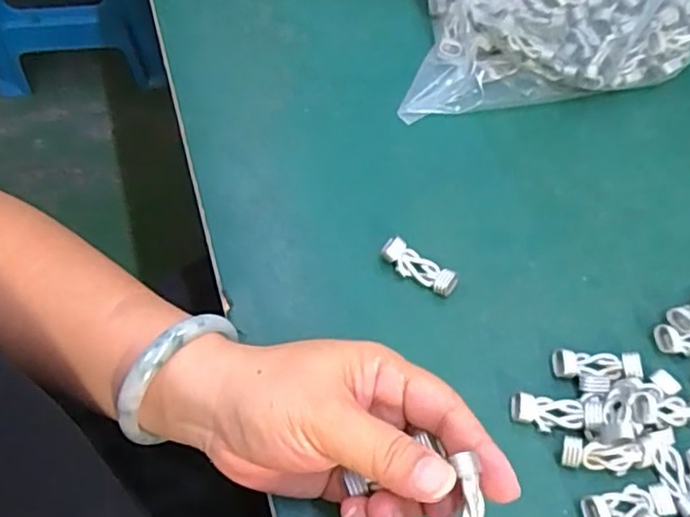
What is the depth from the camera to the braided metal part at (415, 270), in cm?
35.6
